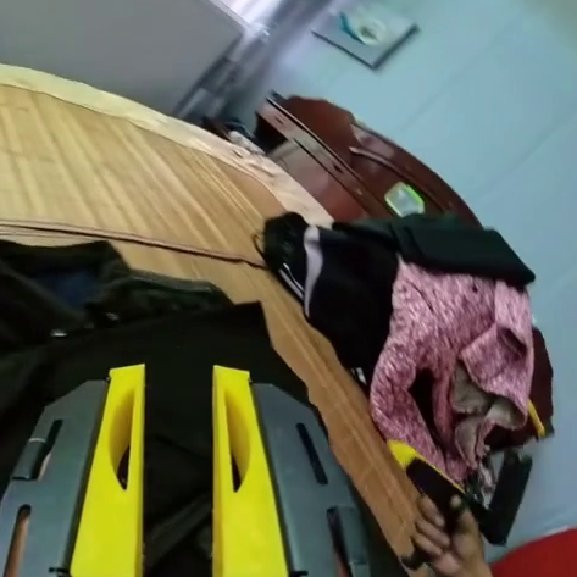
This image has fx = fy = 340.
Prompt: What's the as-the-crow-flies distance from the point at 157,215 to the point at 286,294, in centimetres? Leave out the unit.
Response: 34.9

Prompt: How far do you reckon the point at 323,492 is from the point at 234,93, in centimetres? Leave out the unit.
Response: 277.4

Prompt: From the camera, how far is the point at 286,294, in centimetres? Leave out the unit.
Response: 83.3

